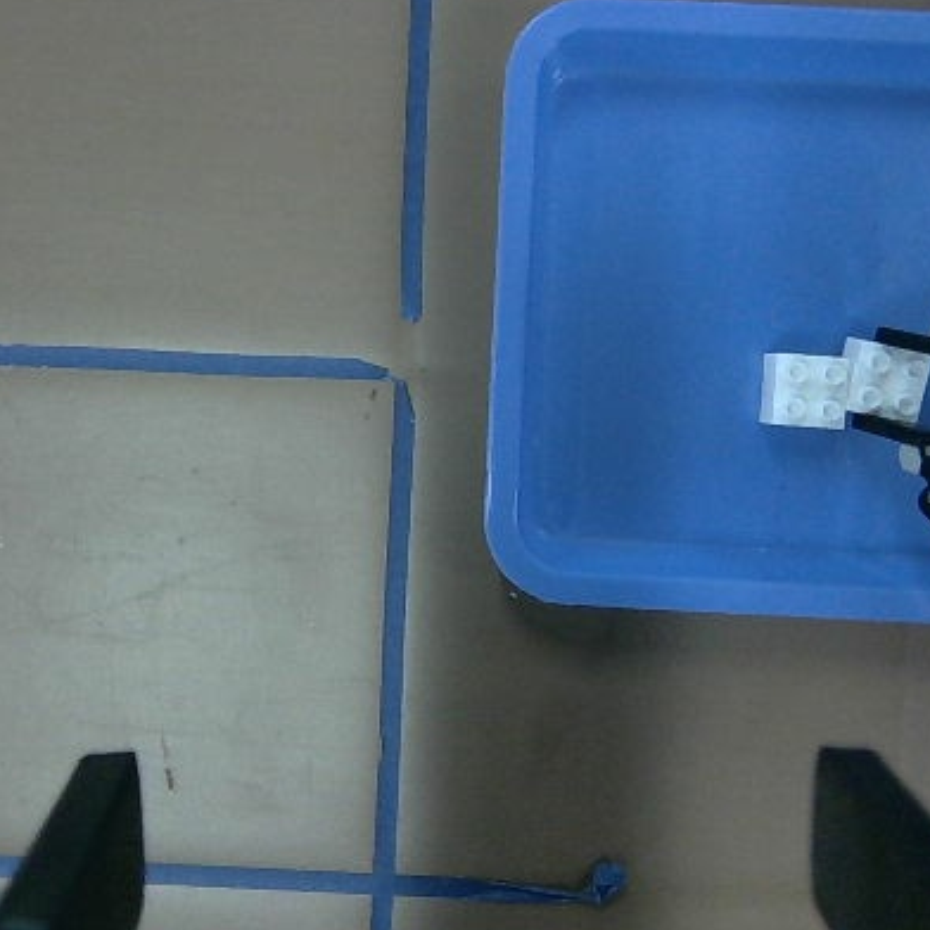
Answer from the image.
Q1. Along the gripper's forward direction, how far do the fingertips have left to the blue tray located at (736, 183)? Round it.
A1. 37 centimetres

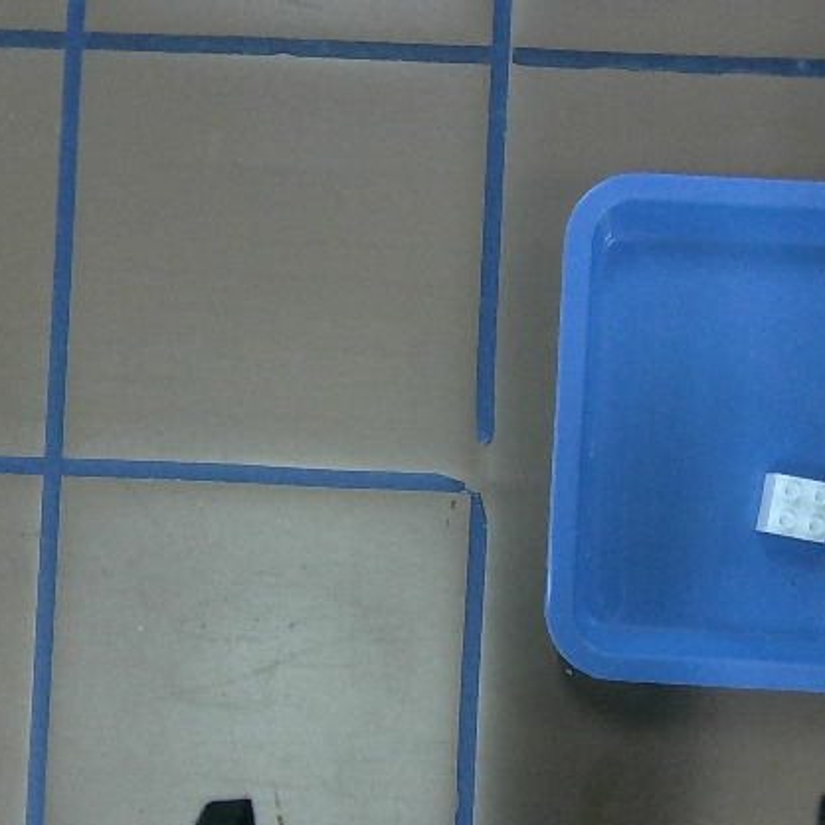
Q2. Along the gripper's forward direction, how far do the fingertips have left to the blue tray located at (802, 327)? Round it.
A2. 36 centimetres

